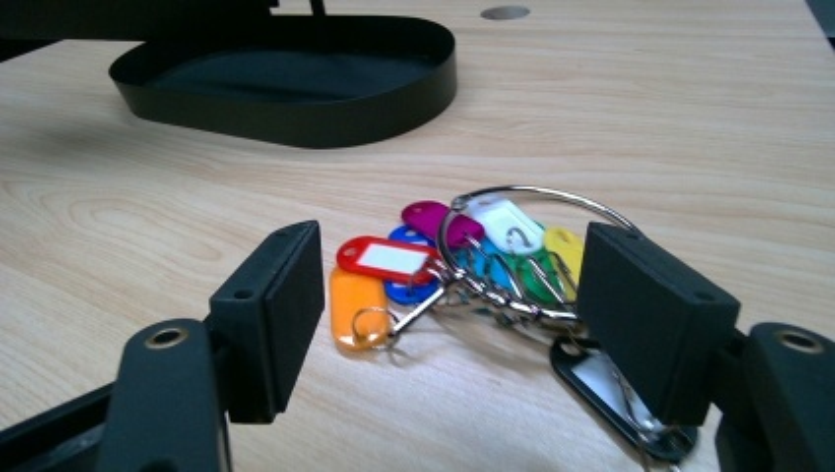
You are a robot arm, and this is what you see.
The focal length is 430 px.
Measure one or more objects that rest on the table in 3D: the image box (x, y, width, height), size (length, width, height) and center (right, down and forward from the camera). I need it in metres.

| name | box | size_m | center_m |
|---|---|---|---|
| orange key tag | [329, 267, 63, 83] | [0.038, 0.022, 0.017] | [-0.023, 0.024, 0.161] |

